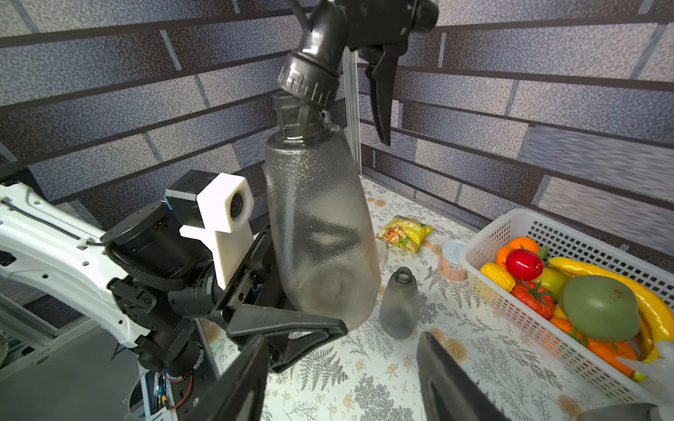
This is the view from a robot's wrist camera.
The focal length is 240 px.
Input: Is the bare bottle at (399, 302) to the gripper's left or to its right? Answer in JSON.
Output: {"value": "right"}
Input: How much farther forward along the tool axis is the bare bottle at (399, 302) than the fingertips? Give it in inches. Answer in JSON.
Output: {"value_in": 10.2}
